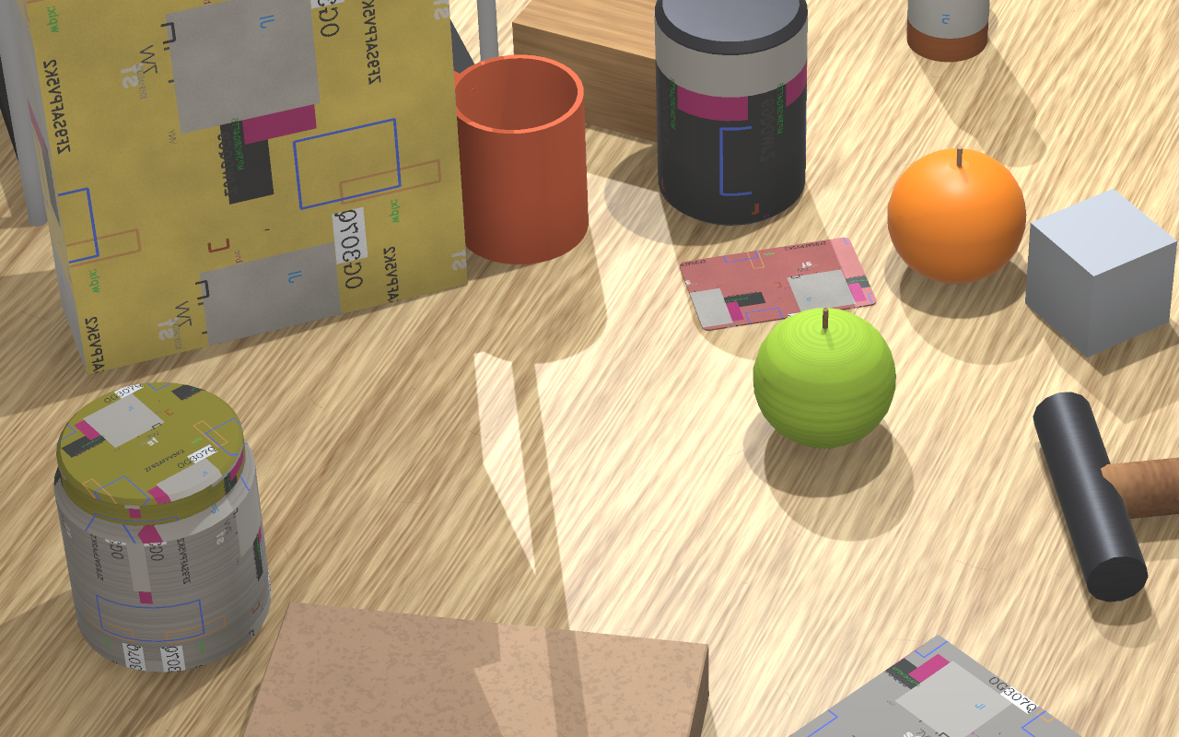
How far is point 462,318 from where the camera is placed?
1629 millimetres

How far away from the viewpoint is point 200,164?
155.2cm

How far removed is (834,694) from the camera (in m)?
1.43

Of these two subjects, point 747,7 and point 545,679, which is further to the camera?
point 747,7

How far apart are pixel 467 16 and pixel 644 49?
0.507ft

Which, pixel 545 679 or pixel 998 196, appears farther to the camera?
pixel 998 196

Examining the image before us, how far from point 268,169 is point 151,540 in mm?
239

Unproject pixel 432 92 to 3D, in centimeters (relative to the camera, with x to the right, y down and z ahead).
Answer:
(-7.3, -12.8, 157.1)

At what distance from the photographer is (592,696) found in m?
1.39

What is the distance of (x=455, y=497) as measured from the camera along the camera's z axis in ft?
5.02

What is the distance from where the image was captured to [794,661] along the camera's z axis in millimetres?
1444

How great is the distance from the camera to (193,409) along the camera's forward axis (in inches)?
56.22

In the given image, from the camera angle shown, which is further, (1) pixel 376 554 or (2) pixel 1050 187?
(2) pixel 1050 187

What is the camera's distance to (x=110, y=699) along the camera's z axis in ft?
4.72

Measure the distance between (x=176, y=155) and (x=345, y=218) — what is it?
0.10m

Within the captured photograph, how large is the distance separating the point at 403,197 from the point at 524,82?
0.10 metres

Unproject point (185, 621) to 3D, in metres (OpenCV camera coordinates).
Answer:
(-0.170, 0.106, 1.426)
